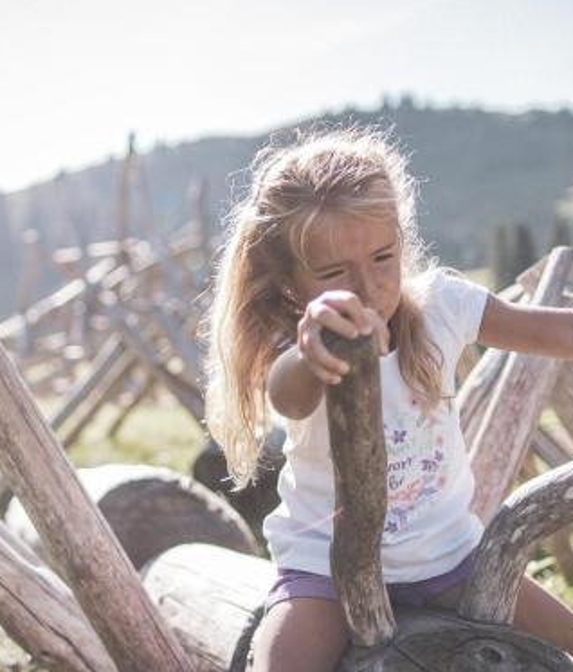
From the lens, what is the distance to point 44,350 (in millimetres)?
14981

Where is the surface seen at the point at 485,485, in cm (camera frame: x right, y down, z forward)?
(72, 54, 297)

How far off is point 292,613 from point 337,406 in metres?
0.72

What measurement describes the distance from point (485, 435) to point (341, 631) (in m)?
1.27

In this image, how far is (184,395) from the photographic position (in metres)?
8.32

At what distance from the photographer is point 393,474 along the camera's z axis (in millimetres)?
2152

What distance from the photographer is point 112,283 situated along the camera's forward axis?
11802 mm

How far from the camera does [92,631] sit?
257 centimetres

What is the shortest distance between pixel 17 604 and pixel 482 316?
168 cm

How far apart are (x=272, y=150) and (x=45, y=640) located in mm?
1694

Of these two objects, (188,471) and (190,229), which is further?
(190,229)

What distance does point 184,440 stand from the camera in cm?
850

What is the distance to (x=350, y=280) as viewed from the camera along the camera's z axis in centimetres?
193

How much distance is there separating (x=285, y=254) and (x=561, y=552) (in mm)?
2610

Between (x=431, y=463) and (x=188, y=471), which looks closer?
(x=431, y=463)

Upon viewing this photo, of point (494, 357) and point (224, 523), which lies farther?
point (224, 523)

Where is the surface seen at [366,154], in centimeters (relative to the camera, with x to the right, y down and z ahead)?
(20, -47, 210)

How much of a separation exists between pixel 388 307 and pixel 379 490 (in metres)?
0.48

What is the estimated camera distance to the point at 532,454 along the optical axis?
14.2ft

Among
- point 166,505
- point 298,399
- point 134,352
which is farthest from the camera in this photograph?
point 134,352

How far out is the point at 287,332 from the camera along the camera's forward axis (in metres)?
2.11

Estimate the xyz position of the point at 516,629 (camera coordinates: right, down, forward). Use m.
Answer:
(0.54, 0.70, 1.95)

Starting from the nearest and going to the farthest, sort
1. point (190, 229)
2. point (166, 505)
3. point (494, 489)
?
point (494, 489) → point (166, 505) → point (190, 229)
